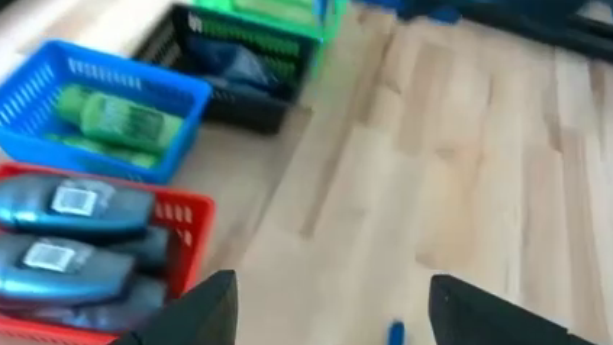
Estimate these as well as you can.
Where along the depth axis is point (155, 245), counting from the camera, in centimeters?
Around 30.9 centimeters.
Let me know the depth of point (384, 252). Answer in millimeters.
Around 391 millimeters.
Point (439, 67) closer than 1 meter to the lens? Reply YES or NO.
YES.
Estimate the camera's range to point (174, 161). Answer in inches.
Around 14.5 inches.
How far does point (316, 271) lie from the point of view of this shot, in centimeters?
Around 36.8 centimeters.
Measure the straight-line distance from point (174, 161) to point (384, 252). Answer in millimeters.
Around 187 millimeters.
